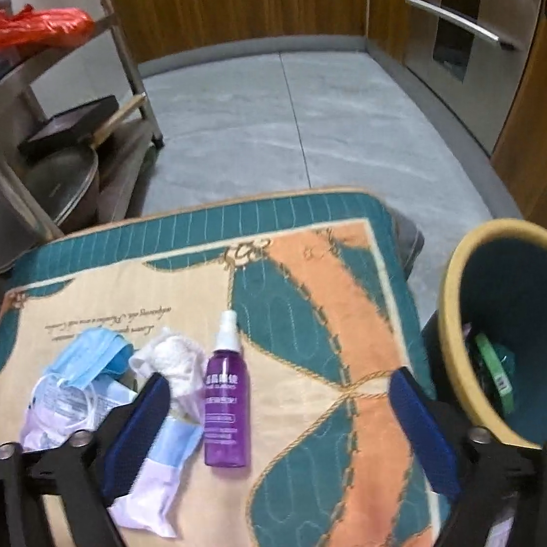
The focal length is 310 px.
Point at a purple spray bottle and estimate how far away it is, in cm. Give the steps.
Location: (226, 387)
Edge pixels: (204, 389), (250, 389)
Apparent span = 250 - 204 = 46 px
Physical span ~ 3.4 cm
Depth = focal length * physical span / apparent span = 310 * 3.4 / 46 = 22.9 cm
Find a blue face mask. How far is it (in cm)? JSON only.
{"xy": [93, 357], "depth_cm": 21.6}
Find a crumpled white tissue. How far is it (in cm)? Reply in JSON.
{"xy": [176, 362], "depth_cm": 21.5}
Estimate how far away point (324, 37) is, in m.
1.080
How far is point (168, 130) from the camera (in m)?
0.855
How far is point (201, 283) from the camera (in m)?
0.291
